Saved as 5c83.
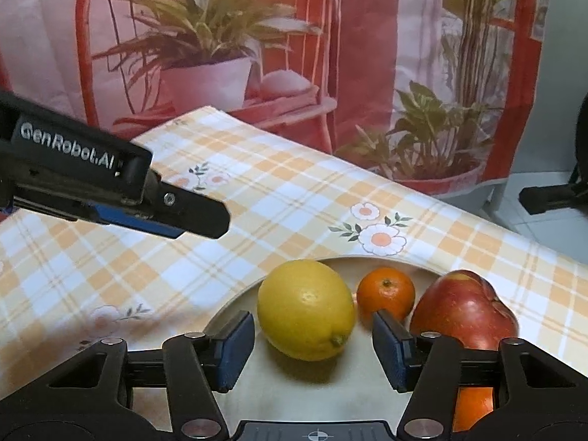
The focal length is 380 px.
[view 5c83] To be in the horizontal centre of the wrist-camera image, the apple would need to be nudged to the left.
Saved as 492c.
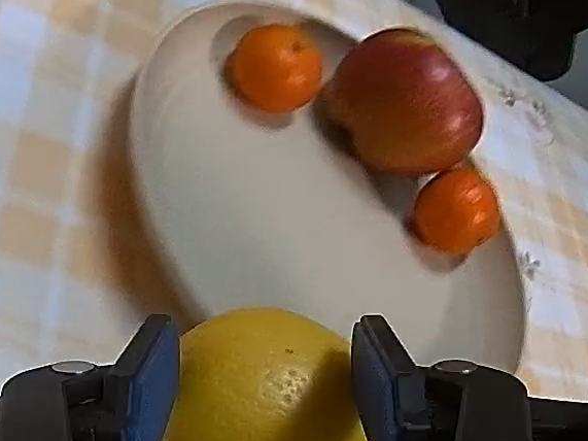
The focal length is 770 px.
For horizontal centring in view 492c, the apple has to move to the left.
